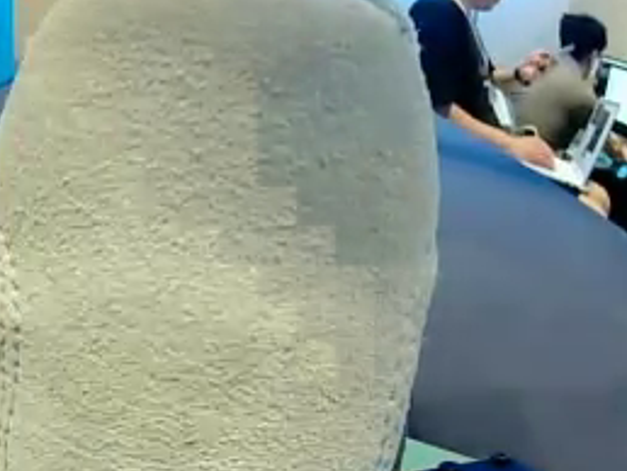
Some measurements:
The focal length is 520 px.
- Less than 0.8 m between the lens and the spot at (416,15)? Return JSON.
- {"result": false}
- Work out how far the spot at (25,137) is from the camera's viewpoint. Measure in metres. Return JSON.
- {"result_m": 0.054}
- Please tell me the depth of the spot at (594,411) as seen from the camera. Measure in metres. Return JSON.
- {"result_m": 0.184}
